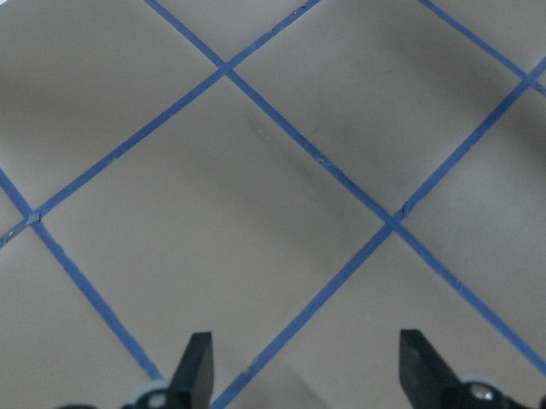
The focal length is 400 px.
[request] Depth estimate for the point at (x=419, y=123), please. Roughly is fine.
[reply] 16 inches
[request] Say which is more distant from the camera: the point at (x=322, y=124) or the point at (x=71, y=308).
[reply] The point at (x=322, y=124)
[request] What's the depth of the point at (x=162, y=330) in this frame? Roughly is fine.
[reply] 14 inches
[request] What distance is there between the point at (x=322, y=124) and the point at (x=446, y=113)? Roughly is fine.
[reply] 5 inches
